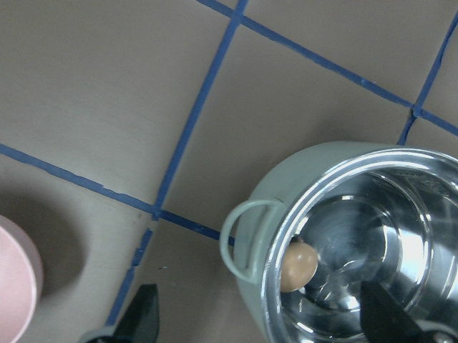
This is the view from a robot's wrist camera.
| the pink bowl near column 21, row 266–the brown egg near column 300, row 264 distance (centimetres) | 29.1 |
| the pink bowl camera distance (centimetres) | 34.9 |
